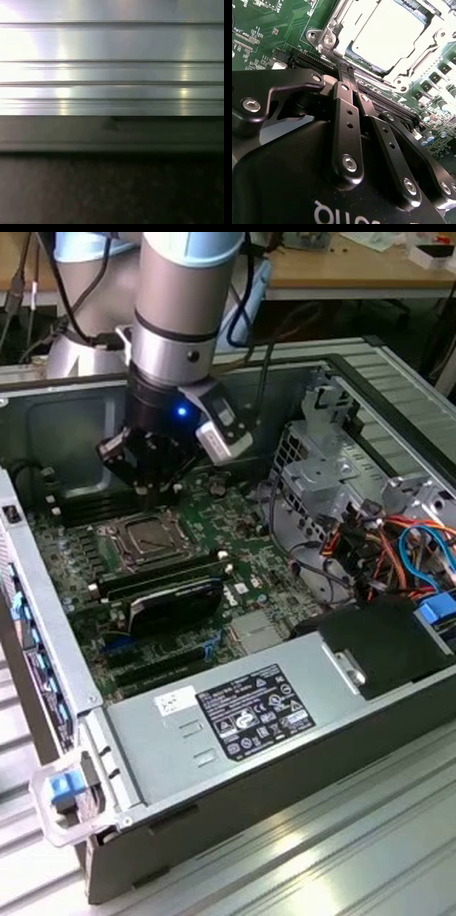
Looking through the camera, the thin metal locking lever at [427, 53] is about 6.0in away.
In camera coordinates, the cpu cover at [341, 21] has a depth of 5.1in.
The surface at [288, 90] has a depth from the camera of 3.8in.
For the surface at [369, 171] versus the screw at [328, 40], closer to the camera is the surface at [369, 171].
The thin metal locking lever at [427, 53] and the surface at [295, 53] sit about 4.1in from each other.
Comparing the surface at [254, 80] with the surface at [381, 6], the nearer to the camera is the surface at [254, 80].
The range from the camera to the surface at [295, 53] is 5.5in.
